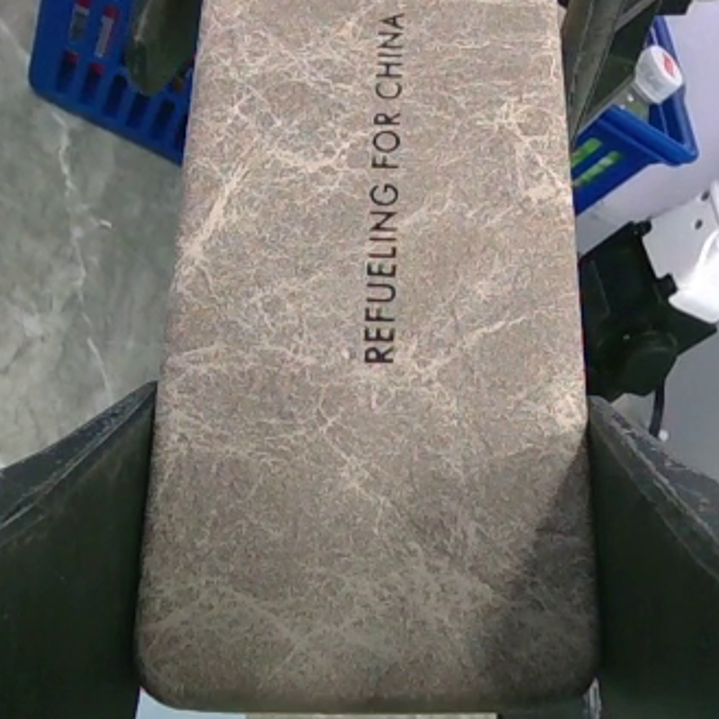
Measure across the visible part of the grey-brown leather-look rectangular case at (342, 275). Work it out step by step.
Physical size ≈ 6.3 cm
Edges: (175, 275), (575, 275)
Size in the image = 575 - 175 = 400 px
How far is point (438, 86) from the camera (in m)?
0.149
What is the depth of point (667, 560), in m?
0.089
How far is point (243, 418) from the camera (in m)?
0.124
